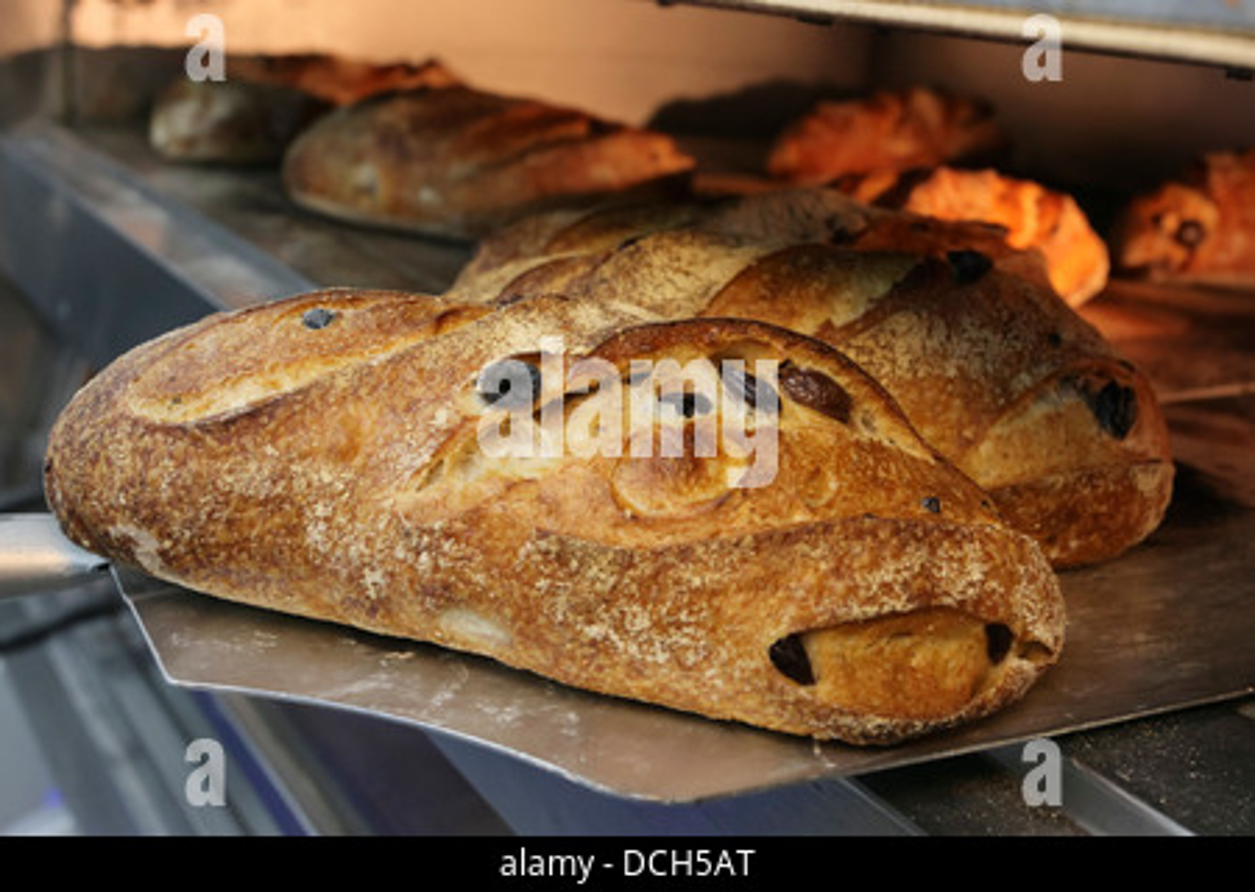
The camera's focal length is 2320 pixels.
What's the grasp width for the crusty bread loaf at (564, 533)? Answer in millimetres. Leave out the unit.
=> 101
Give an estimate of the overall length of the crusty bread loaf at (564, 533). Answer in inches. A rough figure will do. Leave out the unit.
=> 11
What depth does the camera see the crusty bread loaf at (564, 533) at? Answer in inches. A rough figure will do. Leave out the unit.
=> 25
